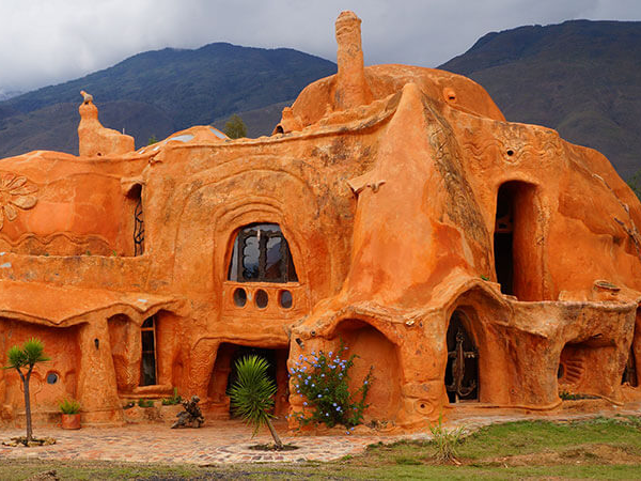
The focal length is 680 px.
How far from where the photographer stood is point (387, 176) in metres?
14.8

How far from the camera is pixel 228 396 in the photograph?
18751mm

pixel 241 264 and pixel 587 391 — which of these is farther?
pixel 241 264

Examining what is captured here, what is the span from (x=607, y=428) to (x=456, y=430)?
3046 millimetres

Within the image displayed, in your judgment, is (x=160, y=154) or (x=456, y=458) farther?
(x=160, y=154)

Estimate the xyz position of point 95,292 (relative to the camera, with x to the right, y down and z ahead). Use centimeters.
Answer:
(-567, 131, 1681)

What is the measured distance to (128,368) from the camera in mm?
16772

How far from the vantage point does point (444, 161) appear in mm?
15101

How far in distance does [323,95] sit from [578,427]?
1283 centimetres

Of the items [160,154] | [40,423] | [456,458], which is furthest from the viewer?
[160,154]

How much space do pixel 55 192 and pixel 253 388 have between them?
1085 centimetres

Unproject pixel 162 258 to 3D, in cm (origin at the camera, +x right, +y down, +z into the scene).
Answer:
(-421, 47, 1790)

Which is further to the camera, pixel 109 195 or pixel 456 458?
pixel 109 195

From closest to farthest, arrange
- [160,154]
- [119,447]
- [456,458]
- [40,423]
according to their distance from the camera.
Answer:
[456,458] < [119,447] < [40,423] < [160,154]

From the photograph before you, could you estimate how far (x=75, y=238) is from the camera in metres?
18.8

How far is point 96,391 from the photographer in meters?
15.9

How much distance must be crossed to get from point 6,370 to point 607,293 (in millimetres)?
13901

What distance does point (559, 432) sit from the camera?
489 inches

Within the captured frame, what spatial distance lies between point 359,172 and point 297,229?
2137mm

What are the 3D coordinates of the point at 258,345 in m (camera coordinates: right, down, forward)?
(-1.64, 2.76, 17.69)

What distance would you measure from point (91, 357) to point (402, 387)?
7731mm

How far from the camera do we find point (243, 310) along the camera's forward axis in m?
18.1

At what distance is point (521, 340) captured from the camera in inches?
561
